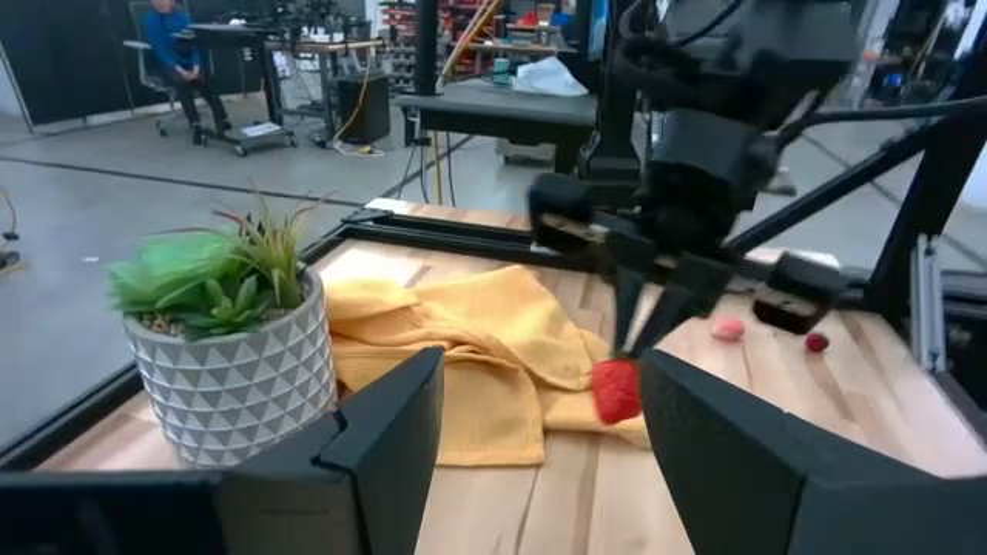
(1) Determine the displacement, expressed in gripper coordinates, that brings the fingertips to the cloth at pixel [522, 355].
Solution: right by 11 mm / down by 166 mm / forward by 316 mm
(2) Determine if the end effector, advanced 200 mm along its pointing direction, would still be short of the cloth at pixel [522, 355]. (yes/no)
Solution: yes
